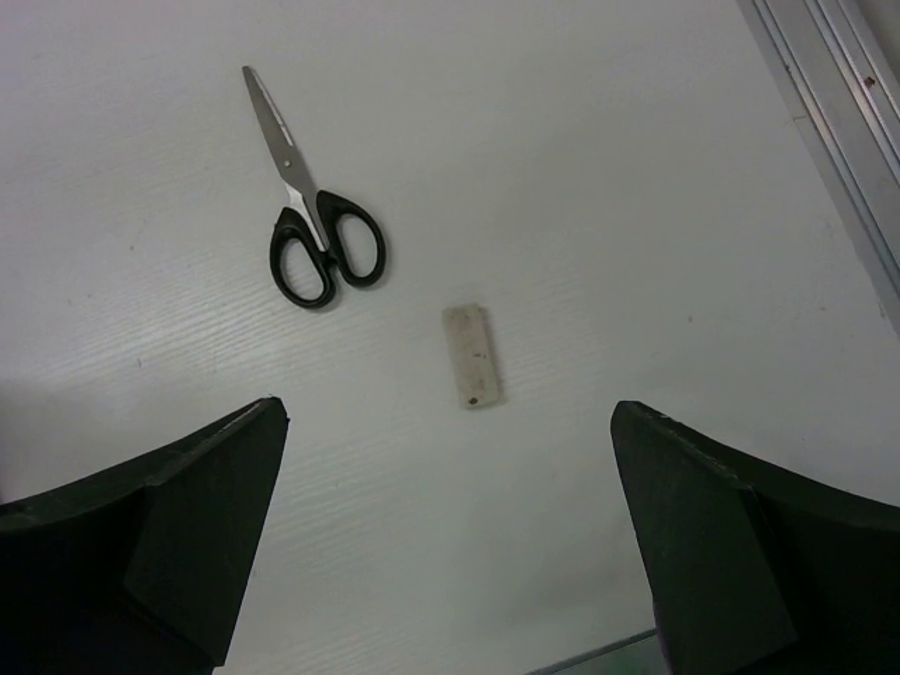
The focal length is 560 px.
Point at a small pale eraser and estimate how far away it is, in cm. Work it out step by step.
Position in the image: (464, 322)
Opposite edges: (461, 305), (481, 406)
Span in the image = sqrt((481 - 461)^2 + (406 - 305)^2) = 103 px
Actual span ≈ 5.4 cm
Distance from the camera = focal length * actual span / span in the image = 560 * 5.4 / 103 = 29.4 cm
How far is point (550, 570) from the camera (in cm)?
28.1
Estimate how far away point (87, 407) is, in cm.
30.4
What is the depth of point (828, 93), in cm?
31.7
